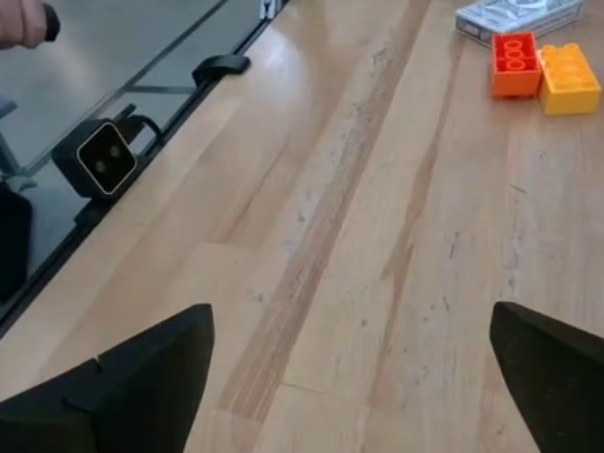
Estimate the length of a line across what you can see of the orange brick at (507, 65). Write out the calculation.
Actual size ≈ 3.4 cm
Edge pixels: (491, 66), (538, 64)
Size in the image = sqrt((538 - 491)^2 + (66 - 64)^2) = 47 px
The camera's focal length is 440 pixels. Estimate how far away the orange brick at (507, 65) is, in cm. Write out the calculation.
Distance from the camera = focal length * actual size / size in the image = 440 * 3.4 / 47 = 31.8 cm
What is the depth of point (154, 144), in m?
0.385
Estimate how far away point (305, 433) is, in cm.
20.1
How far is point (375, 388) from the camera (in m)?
0.209
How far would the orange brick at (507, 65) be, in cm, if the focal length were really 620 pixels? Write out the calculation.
Distance from the camera = focal length * actual size / size in the image = 620 * 3.4 / 47 = 44.9 cm
